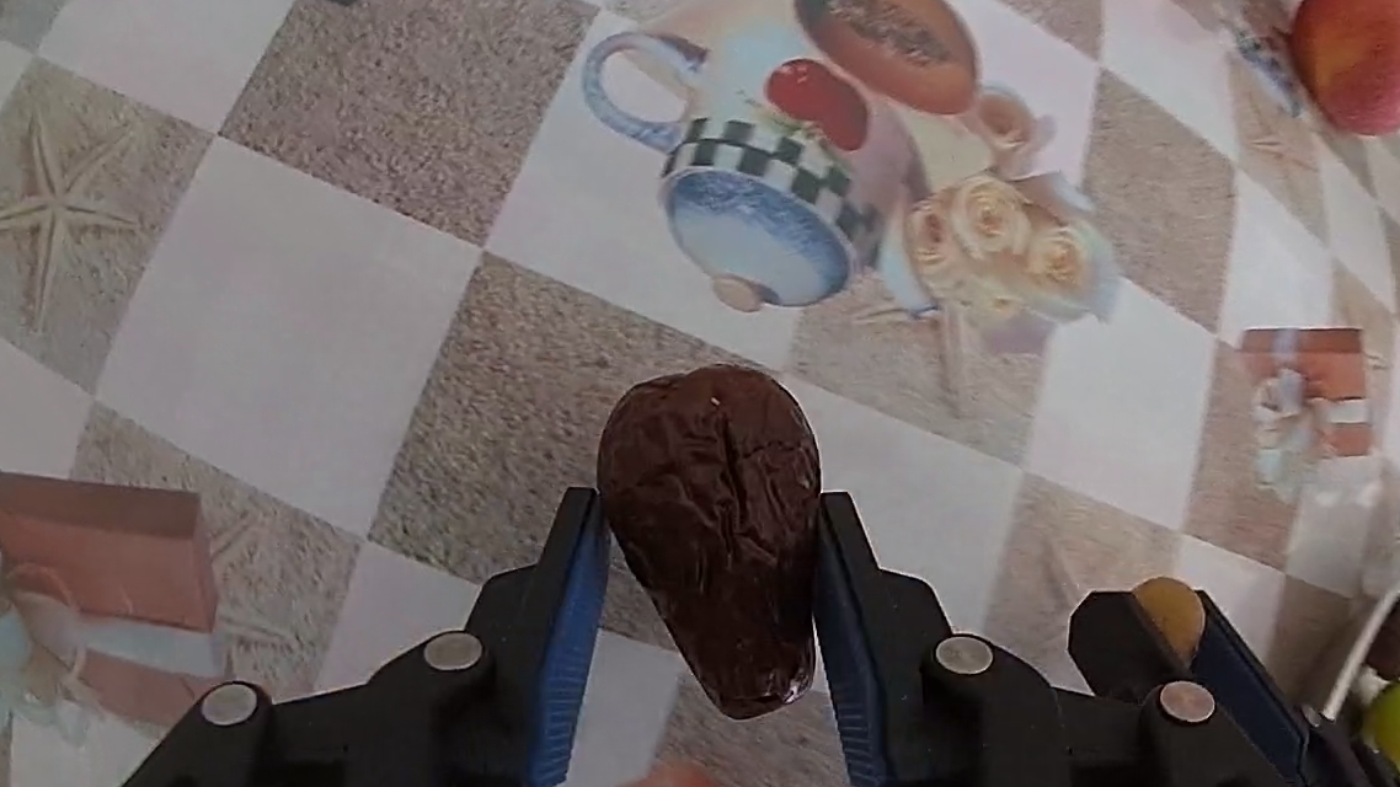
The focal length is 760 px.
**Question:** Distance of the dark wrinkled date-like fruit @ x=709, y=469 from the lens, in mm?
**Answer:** 105 mm

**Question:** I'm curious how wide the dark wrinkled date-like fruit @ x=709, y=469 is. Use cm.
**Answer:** 2.9 cm

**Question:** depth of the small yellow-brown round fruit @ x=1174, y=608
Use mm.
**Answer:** 129 mm

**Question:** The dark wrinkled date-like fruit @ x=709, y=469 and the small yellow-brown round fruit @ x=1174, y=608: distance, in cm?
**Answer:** 11.1 cm

